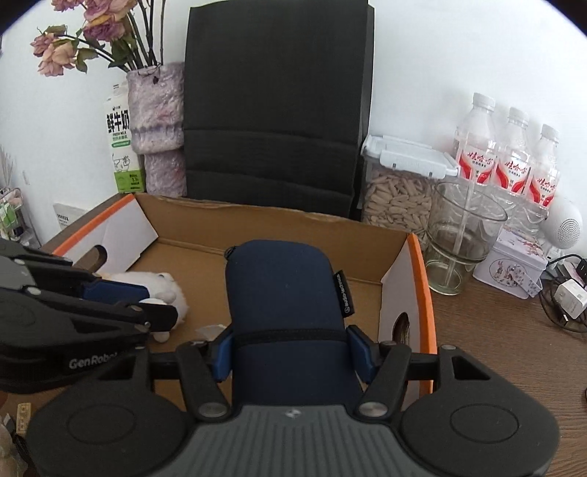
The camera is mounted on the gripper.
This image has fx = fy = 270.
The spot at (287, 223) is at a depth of 10.4 inches.
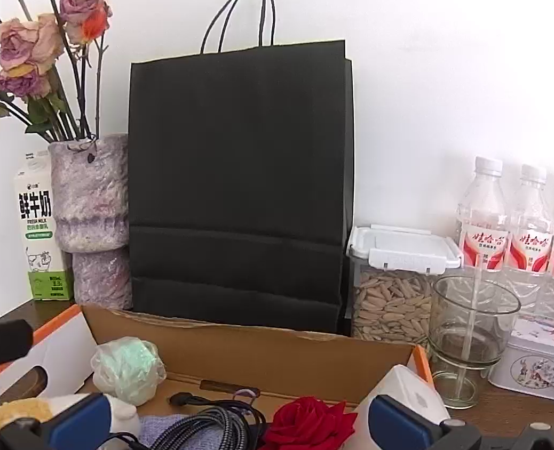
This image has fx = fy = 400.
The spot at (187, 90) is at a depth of 16.2 inches.
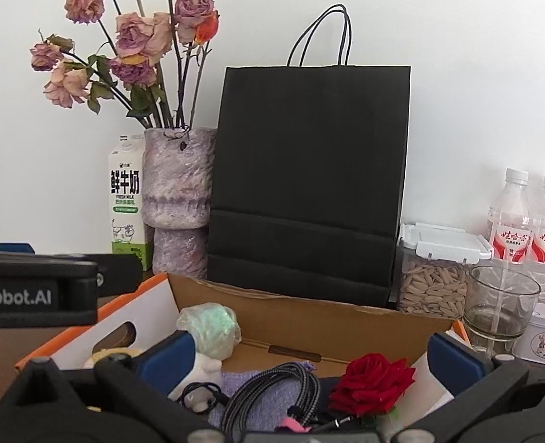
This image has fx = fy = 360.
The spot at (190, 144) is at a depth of 19.4 inches.
